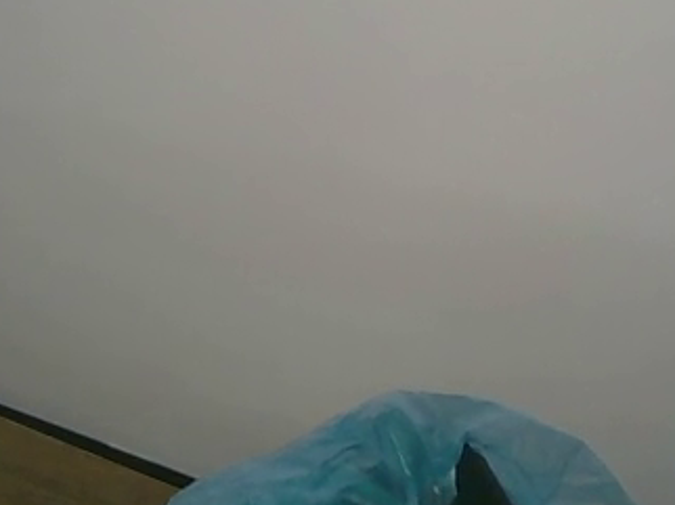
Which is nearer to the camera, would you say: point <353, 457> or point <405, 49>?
point <353, 457>
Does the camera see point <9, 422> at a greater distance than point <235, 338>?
yes
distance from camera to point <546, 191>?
around 0.645 m
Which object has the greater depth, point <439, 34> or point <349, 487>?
point <439, 34>
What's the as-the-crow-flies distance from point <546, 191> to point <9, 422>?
around 0.752 m
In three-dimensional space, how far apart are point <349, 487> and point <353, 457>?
around 0.006 m
